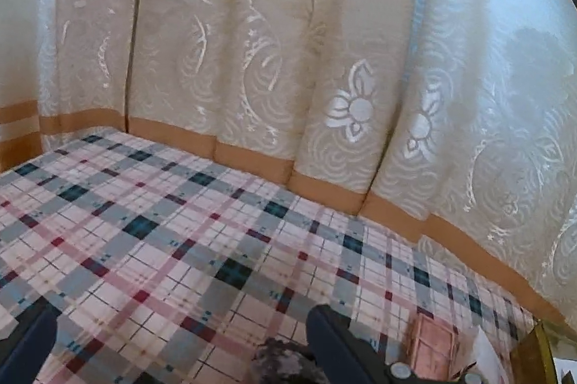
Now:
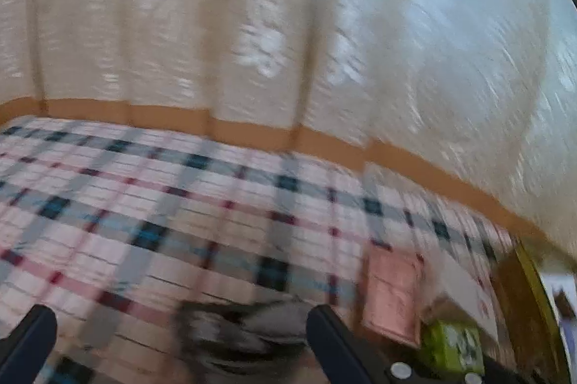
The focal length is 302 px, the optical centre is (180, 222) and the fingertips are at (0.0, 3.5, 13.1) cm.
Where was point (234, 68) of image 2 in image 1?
[323, 128]
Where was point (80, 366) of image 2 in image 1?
out of view
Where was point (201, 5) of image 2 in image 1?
[301, 61]
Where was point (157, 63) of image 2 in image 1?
[252, 108]
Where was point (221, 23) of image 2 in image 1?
[317, 83]
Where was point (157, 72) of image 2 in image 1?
[250, 116]
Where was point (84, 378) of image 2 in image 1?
out of view
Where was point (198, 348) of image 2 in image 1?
[282, 381]
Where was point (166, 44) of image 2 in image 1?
[263, 92]
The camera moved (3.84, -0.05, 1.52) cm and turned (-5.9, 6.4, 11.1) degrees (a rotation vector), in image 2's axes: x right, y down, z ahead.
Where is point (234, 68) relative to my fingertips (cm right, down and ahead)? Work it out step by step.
Match in image 1: (323, 128)
Lens distortion: too large to triangulate
Estimated depth ≈ 25.1 cm
Right of the camera ≈ 5.0 cm
Down from the camera ≈ -14.3 cm
Offset = (right, down, depth) − fingertips = (5.0, -14.3, 25.1) − (0.0, 3.5, 13.1) = (5.0, -17.8, 12.0) cm
Between the fingers? no
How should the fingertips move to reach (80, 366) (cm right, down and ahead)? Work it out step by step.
Match in image 1: out of view, so can't triangulate
Estimated depth ≈ 13.3 cm
Right of the camera ≈ -5.0 cm
Down from the camera ≈ 7.3 cm
Offset = (right, down, depth) − fingertips = (-5.0, 7.3, 13.3) − (0.0, 3.5, 13.1) = (-5.0, 3.8, 0.2) cm
Between the fingers? no
